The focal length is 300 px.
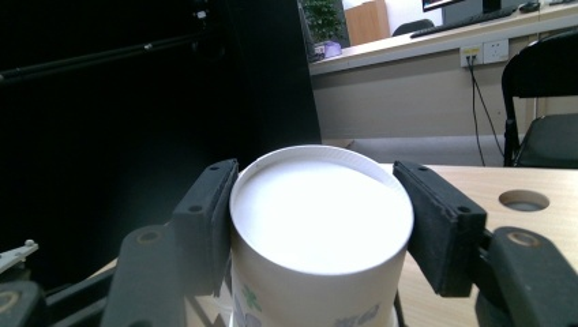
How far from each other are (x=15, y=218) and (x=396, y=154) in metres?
1.712

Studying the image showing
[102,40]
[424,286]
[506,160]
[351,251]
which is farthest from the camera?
[102,40]

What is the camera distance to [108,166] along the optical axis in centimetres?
114.2

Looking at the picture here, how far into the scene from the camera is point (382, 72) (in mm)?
1483

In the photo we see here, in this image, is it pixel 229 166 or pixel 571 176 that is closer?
pixel 229 166

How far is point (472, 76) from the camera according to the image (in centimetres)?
127.8

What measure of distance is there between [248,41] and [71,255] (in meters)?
1.097

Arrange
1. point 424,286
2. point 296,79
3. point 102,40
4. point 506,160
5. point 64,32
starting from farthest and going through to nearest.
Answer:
point 296,79 > point 102,40 > point 64,32 > point 506,160 > point 424,286

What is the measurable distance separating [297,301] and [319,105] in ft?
5.756

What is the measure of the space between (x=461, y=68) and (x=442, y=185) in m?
1.464

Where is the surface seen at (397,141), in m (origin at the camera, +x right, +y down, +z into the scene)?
(0.623, -0.126, 1.694)

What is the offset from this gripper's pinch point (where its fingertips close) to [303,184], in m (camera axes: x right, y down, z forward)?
(-0.004, 0.000, -0.020)

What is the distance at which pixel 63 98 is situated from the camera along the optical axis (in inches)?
40.87

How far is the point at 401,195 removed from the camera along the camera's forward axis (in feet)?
0.288

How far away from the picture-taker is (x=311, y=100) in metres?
1.460

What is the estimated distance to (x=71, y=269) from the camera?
1079 mm

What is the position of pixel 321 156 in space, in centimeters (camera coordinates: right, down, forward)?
(1.2, -0.2, 10.5)

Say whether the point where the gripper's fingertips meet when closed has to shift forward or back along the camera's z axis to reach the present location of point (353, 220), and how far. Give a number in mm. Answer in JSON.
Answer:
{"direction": "back", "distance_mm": 31}

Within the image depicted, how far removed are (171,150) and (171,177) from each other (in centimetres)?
12.0

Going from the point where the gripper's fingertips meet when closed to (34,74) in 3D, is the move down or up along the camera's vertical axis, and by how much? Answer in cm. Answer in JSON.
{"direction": "up", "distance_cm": 30.1}

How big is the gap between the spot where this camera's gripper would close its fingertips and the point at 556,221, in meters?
0.363

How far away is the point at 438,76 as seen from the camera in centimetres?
135.2

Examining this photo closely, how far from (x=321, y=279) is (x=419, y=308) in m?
0.265

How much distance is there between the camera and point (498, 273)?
62 mm

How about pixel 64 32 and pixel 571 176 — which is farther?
pixel 64 32

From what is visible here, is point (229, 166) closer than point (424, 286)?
Yes

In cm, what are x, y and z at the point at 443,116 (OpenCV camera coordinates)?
(74.6, -22.4, 141.7)
